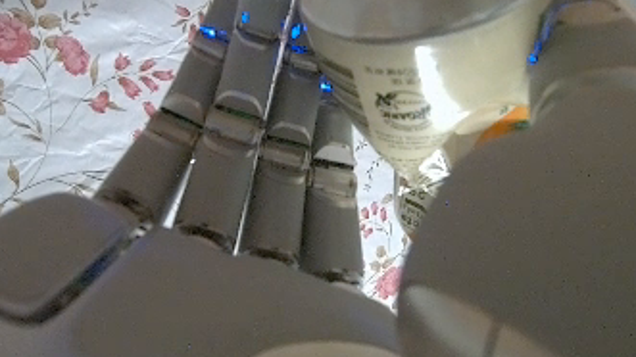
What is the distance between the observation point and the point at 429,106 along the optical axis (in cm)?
10.2

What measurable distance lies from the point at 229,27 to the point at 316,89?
2.9 cm

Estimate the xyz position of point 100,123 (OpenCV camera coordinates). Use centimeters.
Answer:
(-26.7, -6.2, 50.6)

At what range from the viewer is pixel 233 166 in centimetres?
10.2

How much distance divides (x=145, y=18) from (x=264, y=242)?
0.464 meters

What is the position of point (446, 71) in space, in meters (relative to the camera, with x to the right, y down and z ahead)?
(0.027, -0.021, 0.093)

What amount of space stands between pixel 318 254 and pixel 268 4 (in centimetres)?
6.3

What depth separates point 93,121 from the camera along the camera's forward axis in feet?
1.646

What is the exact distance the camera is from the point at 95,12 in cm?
45.9

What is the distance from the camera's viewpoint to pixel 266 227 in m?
0.104

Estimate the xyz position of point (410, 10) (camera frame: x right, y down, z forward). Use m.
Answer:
(0.019, -0.032, 0.088)

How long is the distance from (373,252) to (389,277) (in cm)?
6.9

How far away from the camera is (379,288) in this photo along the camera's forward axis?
79.5cm

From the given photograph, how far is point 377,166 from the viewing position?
68.9 centimetres

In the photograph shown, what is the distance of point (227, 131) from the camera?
10.4 cm

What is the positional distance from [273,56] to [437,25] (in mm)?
45

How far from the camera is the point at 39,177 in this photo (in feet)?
1.644
